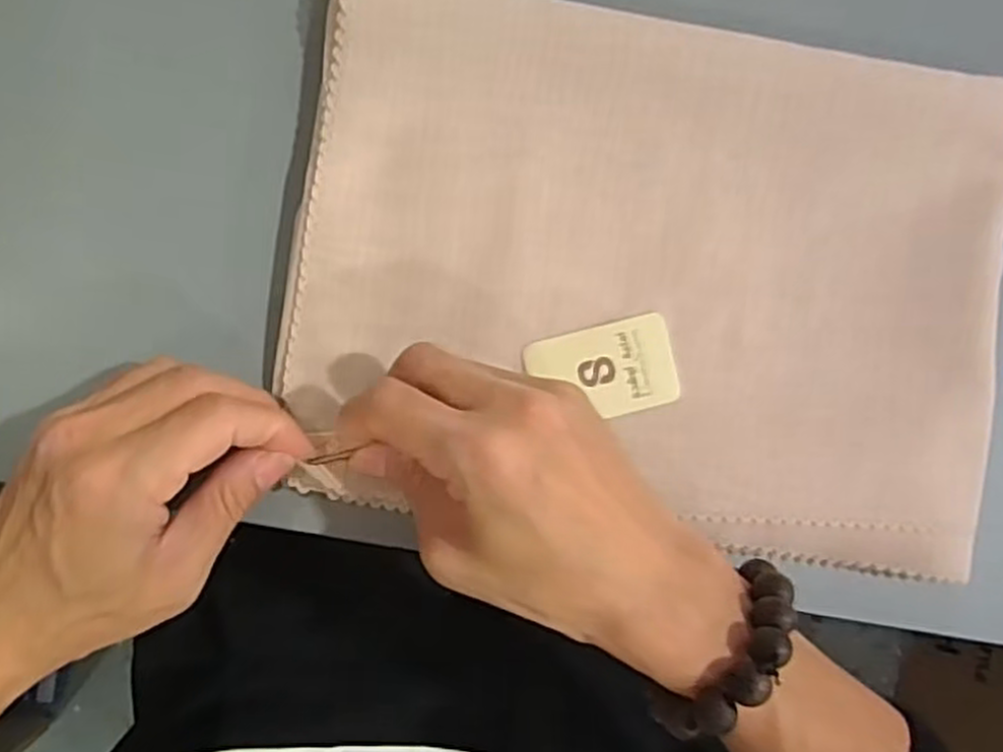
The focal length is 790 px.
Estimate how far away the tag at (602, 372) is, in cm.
34.2
